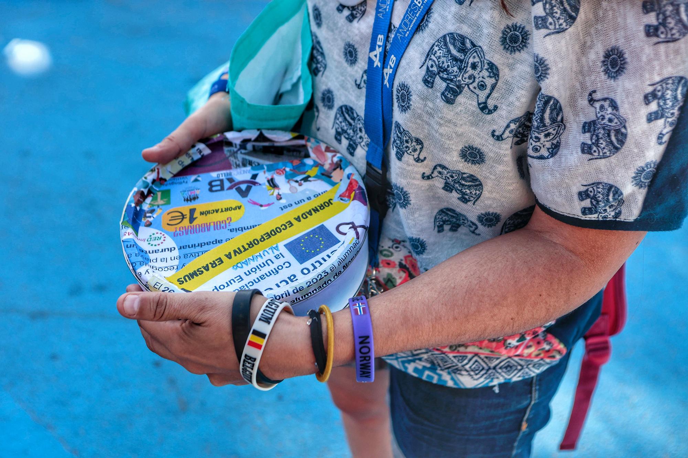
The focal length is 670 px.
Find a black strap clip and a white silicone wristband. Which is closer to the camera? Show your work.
Black strap clip: at (376, 188), depth ≈ 53.2 cm
White silicone wristband: at (260, 341), depth ≈ 42.6 cm
Comparison: 42.6 < 53.2
Closer to the camera: white silicone wristband
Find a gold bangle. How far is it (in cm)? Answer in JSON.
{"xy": [329, 344], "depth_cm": 43.0}
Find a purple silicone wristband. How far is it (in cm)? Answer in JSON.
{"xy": [362, 339], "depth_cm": 43.7}
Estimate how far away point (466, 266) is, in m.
0.447
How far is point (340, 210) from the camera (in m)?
0.535
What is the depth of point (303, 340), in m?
0.434
